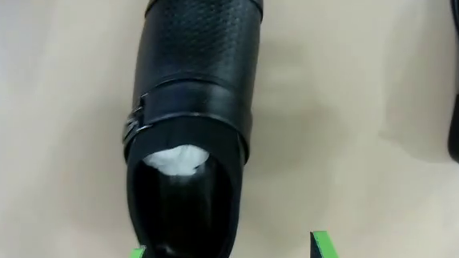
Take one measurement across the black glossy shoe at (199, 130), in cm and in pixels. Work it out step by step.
Actual size ≈ 7.5 cm
Opposite edges: (127, 123), (249, 135)
Size in the image = √((249 − 127)² + (135 − 123)²) = 123 px
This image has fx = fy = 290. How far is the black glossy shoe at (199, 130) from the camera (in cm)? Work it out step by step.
Depth = focal length × actual size ÷ size in the image = 290 × 7.5 ÷ 123 = 17.7 cm
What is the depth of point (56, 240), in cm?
27.1
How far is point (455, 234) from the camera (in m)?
0.291
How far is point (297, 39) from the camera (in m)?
0.218
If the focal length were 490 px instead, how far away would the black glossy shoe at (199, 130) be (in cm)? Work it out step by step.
Depth = focal length × actual size ÷ size in the image = 490 × 7.5 ÷ 123 = 29.9 cm
